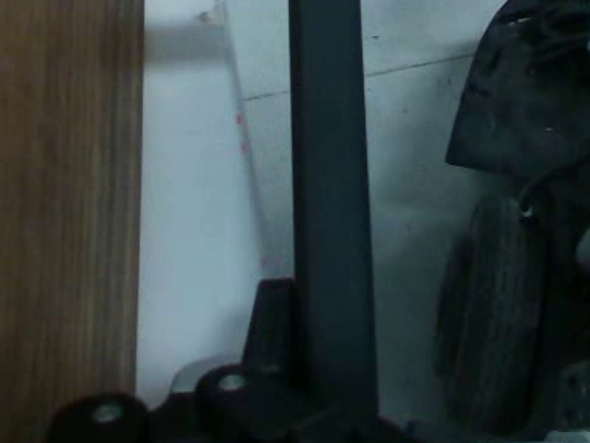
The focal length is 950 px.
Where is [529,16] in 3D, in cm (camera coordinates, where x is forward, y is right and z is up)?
(66.1, 16.6, 14.5)

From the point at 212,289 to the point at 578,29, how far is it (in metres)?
0.475

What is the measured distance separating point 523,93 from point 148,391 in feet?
1.551

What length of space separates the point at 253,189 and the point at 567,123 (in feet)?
1.459

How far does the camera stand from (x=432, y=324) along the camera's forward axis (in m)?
0.737

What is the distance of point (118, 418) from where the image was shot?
0.424ft

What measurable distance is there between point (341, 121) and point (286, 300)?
0.035m

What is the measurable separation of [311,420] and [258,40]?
700 millimetres

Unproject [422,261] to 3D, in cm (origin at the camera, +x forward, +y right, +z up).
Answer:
(75.2, 10.2, -3.2)

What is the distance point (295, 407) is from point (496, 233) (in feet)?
1.641

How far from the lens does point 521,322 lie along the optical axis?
599mm

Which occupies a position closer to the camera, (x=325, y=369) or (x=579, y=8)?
(x=325, y=369)

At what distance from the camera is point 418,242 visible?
755mm

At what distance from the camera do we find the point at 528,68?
2.122ft

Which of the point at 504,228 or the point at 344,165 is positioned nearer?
the point at 344,165

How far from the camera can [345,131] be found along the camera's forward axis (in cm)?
17.1

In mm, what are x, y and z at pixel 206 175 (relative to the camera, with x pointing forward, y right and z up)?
(248, -23, 12)

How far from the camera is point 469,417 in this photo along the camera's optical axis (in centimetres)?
61.7

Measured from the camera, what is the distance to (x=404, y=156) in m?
0.773

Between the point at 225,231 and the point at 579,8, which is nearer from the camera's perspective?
the point at 225,231

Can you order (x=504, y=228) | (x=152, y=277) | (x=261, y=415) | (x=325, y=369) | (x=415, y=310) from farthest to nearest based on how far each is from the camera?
1. (x=415, y=310)
2. (x=504, y=228)
3. (x=152, y=277)
4. (x=325, y=369)
5. (x=261, y=415)

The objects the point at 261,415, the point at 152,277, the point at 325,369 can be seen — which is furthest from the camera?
the point at 152,277

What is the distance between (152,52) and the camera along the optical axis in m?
0.258
